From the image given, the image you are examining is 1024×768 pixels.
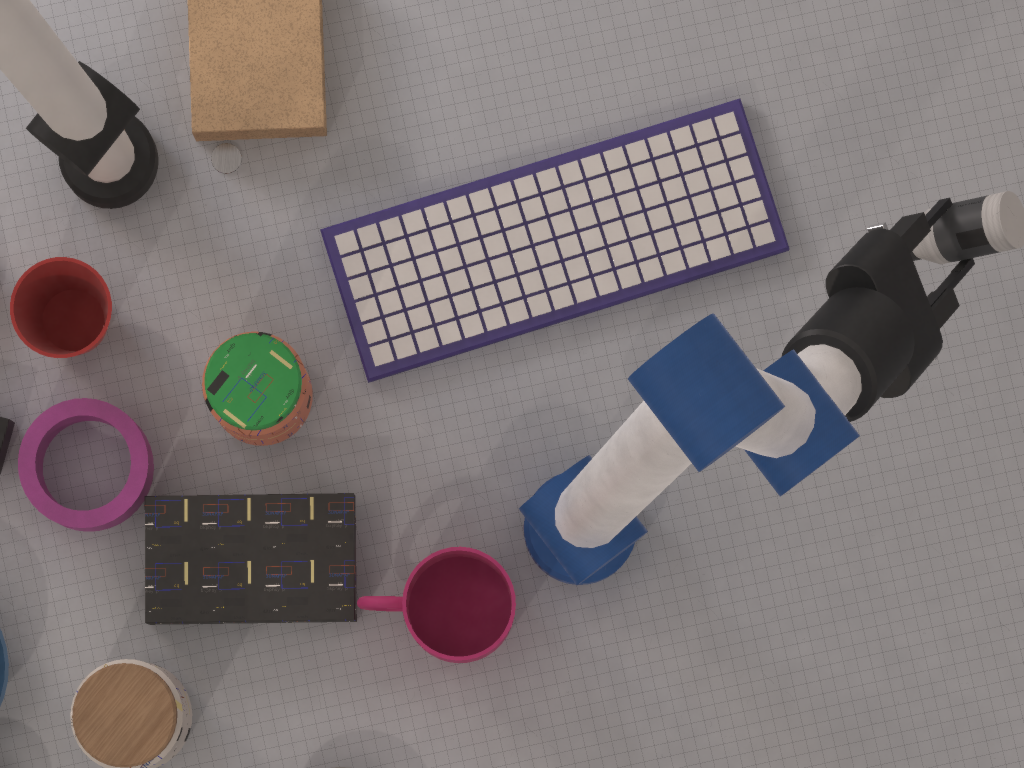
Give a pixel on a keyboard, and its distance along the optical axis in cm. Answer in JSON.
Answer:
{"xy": [554, 240], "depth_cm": 285.9}

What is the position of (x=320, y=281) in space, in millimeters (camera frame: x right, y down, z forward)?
(-155, -83, 2869)

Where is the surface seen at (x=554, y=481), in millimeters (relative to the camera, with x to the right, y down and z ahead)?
(33, 75, 2707)

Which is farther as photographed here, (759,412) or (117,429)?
(117,429)

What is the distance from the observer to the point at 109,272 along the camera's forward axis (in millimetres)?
2869

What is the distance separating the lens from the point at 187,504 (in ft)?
9.222

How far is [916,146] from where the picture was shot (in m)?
2.883

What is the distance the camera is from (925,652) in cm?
284.1

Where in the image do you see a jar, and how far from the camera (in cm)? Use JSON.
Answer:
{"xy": [257, 388], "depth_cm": 273.8}

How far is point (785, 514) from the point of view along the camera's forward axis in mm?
2852

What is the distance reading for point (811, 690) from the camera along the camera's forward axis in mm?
2838

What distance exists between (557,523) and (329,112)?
418 mm

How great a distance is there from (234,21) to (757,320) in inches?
19.17

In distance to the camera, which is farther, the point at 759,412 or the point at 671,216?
the point at 671,216

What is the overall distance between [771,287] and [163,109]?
516 mm

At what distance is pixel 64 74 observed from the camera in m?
2.507

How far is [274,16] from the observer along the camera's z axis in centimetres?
284.8

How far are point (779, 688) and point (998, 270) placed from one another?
38.4cm
